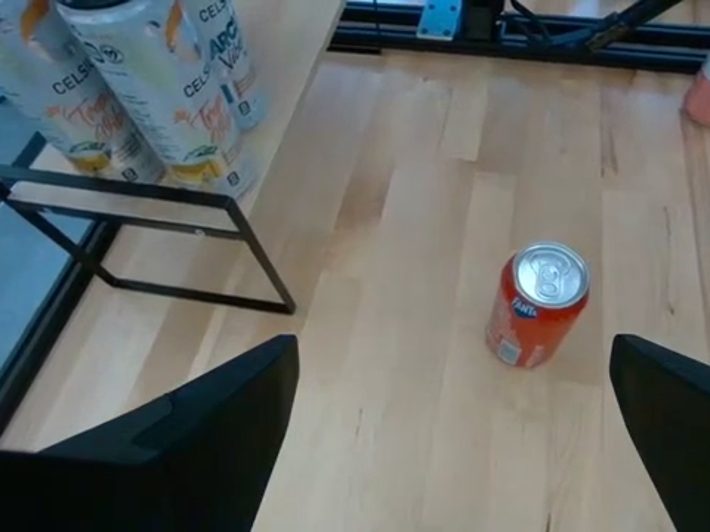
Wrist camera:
Question: my fingertips and the red can near (540, 302), less than 17 centimeters apart?
A: No
B: Yes
Answer: A

